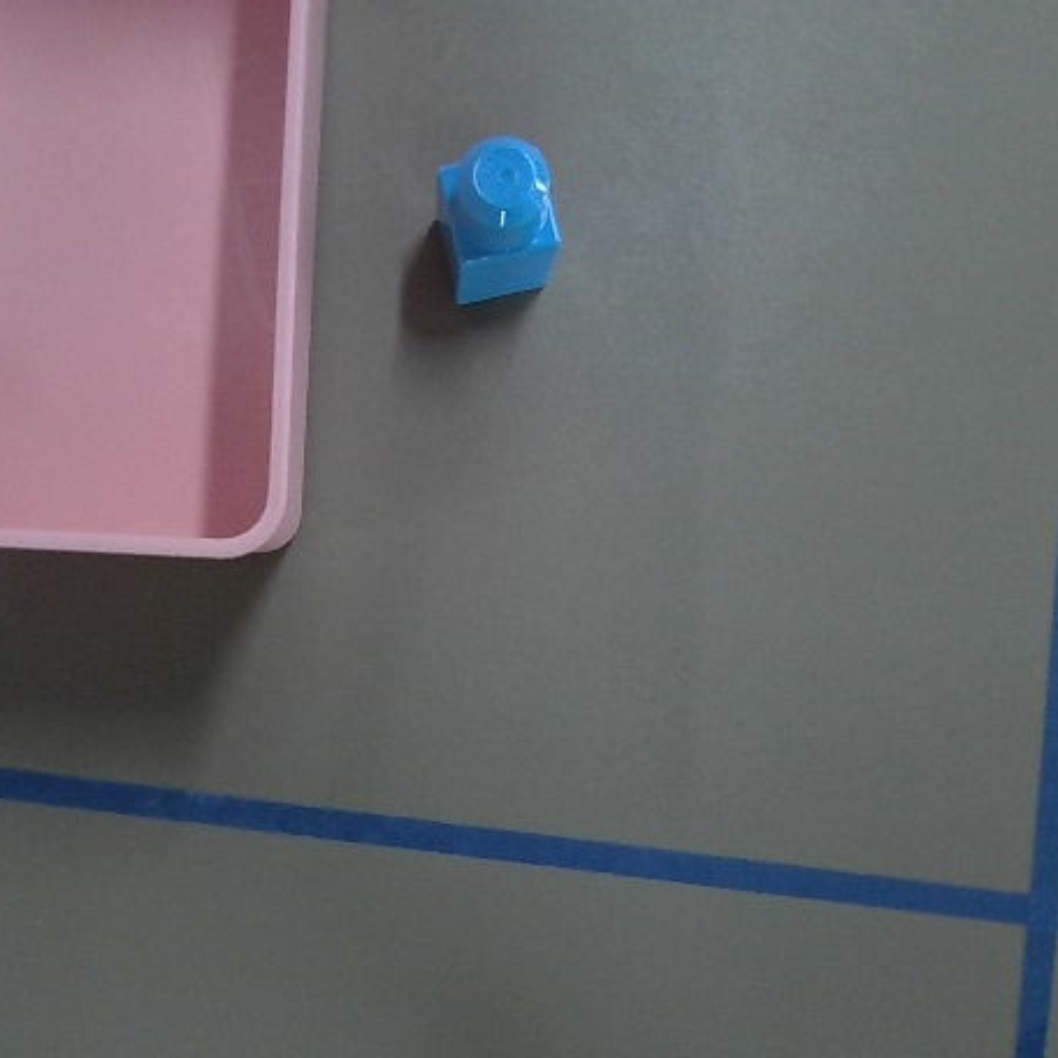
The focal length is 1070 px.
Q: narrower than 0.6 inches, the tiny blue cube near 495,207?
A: no
